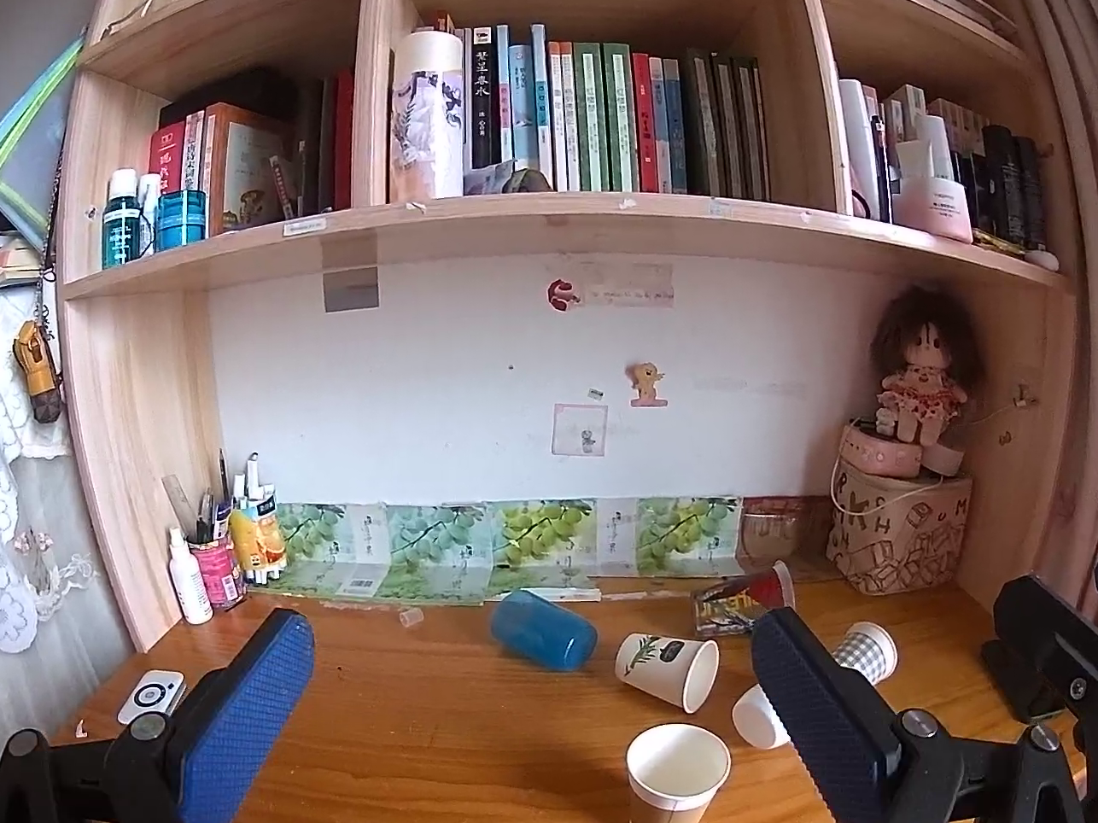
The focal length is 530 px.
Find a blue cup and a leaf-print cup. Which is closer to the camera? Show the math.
Blue cup: at (528, 624), depth ≈ 53.4 cm
Leaf-print cup: at (675, 671), depth ≈ 43.5 cm
Compare the depths: 43.5 < 53.4
Closer: leaf-print cup
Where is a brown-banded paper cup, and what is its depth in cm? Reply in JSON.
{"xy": [675, 763], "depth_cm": 32.8}
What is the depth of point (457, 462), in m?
0.725
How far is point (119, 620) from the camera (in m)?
0.535
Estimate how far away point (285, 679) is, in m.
0.094
